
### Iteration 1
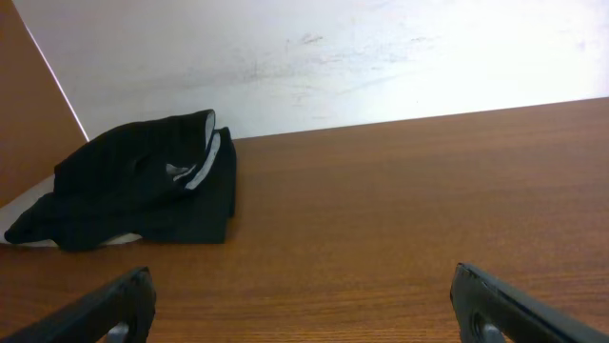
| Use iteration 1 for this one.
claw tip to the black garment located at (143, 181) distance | 370 millimeters |

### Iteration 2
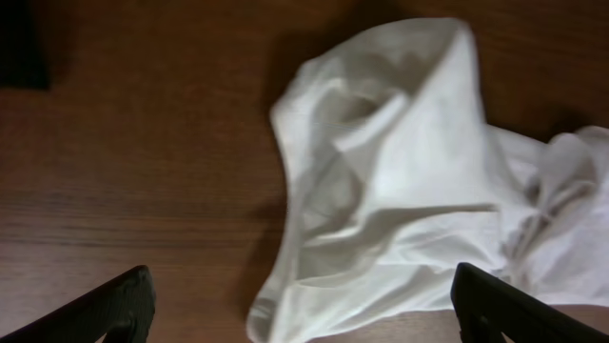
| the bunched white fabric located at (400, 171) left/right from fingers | right 62 millimeters |
